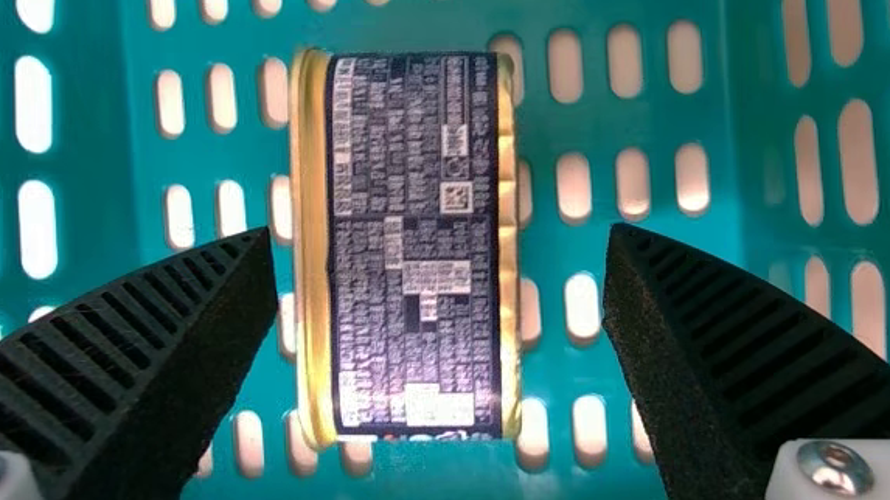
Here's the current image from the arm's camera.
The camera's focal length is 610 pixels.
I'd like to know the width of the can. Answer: Approx. 5.0 cm.
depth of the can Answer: Approx. 13.7 cm.
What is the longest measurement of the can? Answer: Approx. 8.8 cm.
